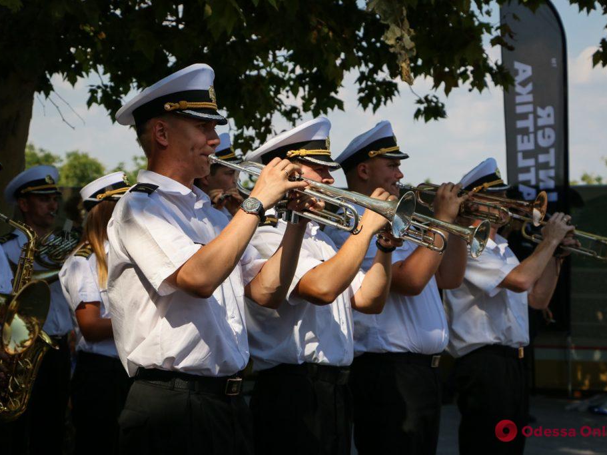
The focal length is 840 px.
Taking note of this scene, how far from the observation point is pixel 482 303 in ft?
19.0

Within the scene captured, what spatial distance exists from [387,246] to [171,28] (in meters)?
3.66

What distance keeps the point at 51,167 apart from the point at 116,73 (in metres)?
1.97

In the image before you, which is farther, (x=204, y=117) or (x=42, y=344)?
(x=42, y=344)

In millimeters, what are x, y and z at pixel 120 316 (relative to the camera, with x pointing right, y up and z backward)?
(-706, -342, -3246)

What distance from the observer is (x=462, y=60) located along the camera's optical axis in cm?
819

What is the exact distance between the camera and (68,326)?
5799 mm

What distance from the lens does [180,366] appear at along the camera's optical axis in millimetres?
3118

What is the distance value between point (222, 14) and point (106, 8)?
2421 mm

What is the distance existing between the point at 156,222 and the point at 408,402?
6.86 feet

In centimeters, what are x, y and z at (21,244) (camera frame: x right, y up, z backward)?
(-201, -12, -599)

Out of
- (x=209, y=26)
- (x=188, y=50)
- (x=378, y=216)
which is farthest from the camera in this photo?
(x=188, y=50)

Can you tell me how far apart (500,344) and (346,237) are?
5.13 ft

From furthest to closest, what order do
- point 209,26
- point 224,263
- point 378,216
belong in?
1. point 209,26
2. point 378,216
3. point 224,263

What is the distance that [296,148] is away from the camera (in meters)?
4.21

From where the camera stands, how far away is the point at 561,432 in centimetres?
922

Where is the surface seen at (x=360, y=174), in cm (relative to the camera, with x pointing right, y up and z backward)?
(34, 32, -510)

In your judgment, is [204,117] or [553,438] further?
[553,438]

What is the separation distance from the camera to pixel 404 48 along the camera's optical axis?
5112 mm

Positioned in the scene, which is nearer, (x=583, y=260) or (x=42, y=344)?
(x=42, y=344)

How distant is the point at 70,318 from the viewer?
19.3ft

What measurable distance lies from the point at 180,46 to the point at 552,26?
5.39m

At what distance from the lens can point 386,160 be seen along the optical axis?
5037 millimetres
